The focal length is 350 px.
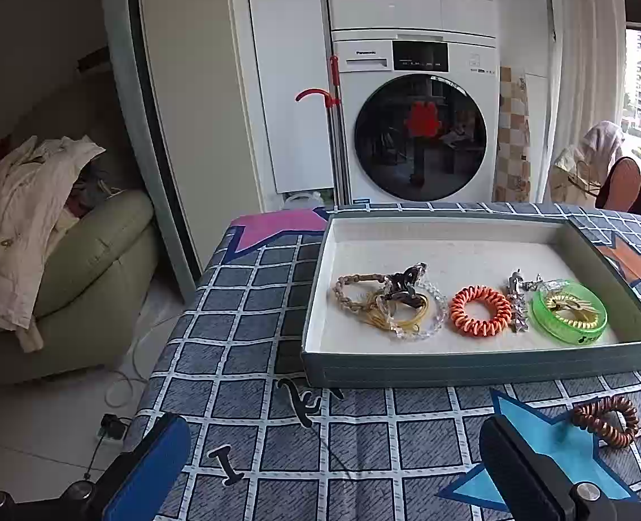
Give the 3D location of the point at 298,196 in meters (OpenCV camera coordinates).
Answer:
(-0.087, -0.255, 1.366)

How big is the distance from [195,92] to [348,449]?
95.9 cm

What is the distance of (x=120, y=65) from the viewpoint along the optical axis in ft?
2.596

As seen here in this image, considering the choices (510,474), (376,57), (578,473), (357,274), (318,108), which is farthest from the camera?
(318,108)

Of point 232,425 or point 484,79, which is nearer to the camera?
point 232,425

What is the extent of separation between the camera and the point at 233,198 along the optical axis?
1.024 meters

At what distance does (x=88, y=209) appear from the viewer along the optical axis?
877 mm

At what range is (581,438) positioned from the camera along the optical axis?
0.156 metres

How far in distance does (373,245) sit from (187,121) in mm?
775

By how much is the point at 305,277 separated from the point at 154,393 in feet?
0.599

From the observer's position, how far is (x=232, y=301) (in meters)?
0.331

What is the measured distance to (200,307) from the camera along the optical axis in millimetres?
325

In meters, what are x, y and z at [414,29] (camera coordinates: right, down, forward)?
(0.301, -0.804, 0.972)

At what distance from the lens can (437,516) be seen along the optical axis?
13.9 centimetres

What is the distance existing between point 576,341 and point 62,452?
1223 mm

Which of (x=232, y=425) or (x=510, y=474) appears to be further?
(x=232, y=425)

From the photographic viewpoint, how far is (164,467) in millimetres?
76
